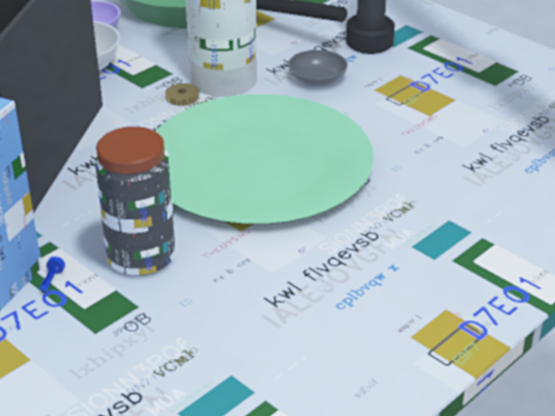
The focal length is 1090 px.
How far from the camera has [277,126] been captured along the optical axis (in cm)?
134.7

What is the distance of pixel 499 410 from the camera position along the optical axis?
217.2 cm

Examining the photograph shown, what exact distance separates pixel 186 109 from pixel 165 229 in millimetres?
289

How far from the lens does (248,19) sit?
1.366 m

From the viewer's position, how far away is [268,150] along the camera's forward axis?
51.35 inches

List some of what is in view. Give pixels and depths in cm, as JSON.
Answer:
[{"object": "bolt", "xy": [54, 268], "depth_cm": 111.8}, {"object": "plate", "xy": [263, 158], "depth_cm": 129.2}]

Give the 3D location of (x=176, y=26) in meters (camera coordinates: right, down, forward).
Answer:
(-0.144, -0.260, 1.563)

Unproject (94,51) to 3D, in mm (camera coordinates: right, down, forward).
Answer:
(-225, -193, 1343)

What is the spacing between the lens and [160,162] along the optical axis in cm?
106.3

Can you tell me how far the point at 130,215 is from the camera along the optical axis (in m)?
1.074

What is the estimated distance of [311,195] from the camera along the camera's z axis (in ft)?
4.008

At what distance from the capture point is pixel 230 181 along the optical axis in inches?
49.35
